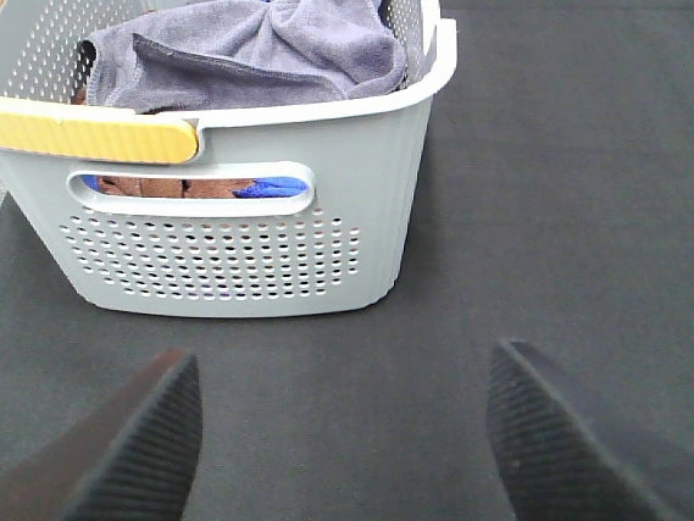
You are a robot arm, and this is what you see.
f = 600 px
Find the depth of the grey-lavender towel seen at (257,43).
Approximately 49 cm.

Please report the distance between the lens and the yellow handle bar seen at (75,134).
It's roughly 26 cm from the lens.

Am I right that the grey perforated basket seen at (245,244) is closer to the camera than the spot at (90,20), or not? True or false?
True.

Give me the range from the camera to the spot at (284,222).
Around 32 cm.

